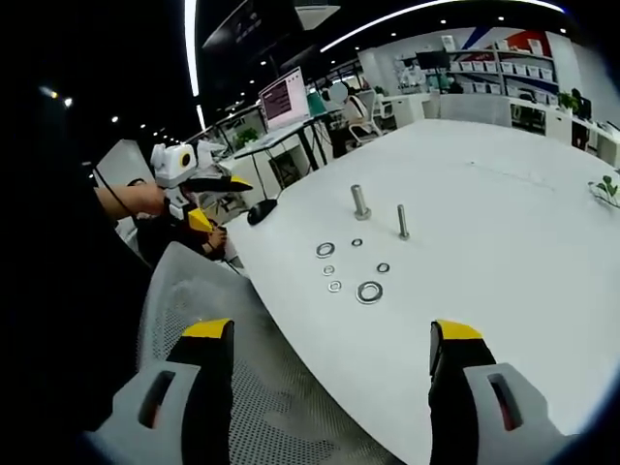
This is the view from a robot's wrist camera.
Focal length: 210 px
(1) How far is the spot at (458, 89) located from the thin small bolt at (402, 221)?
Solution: Roughly 422.1 centimetres.
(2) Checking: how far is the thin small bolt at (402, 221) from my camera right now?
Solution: Estimated at 29.5 centimetres.
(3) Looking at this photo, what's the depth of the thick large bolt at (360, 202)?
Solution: Around 37.7 centimetres.
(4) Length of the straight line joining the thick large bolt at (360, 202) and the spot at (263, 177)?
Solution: ~171.1 centimetres
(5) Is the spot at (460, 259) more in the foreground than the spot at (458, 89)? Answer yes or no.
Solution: yes
